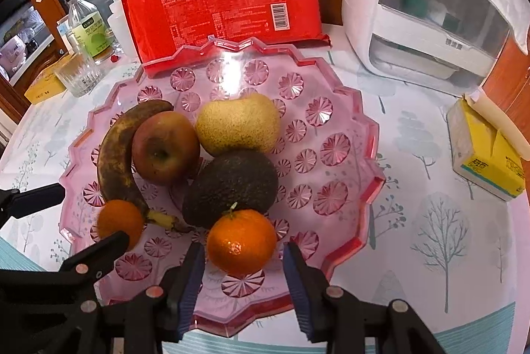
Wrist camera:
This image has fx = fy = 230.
If the spotted banana were dragged vertically to the bottom of the photo, would the bottom-right quarter contain it?
Answer:
no
If you had to point to where the pink tray at (351, 163) is, would you point left or right of centre?
Answer:
right
With y growing downward, would a filter keeping objects whose y is smaller than the y of the spotted banana keep the red packet at (224, 2)?
Answer:
yes
From the camera's view, is it untrue that the spotted banana is not to the right of the dark avocado?
Answer:
no
A graduated filter darkens the photo progressively toward its bottom edge. Which of the dark avocado or the red packet at (224, 2) gets darkened more?
Answer:
the dark avocado
